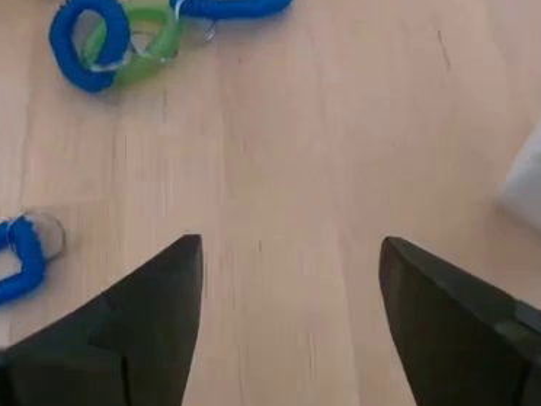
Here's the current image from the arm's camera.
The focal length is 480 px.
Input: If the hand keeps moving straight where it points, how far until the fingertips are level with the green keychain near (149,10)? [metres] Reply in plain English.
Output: About 0.162 meters along the axis.
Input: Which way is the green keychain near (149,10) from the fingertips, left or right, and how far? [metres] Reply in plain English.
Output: Roughly 0.062 meters left.
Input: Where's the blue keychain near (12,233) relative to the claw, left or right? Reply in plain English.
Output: The answer is left.
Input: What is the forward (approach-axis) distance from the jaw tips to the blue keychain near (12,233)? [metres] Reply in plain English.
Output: 0.084 meters in the pointing direction.
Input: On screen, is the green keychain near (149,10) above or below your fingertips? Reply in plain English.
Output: The green keychain near (149,10) appears above the fingertips in the shot.
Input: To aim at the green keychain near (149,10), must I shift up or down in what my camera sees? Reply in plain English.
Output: Move up in the image.
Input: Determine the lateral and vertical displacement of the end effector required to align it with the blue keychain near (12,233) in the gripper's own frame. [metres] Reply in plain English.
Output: It's 0.111 meters left and 0.033 meters down.
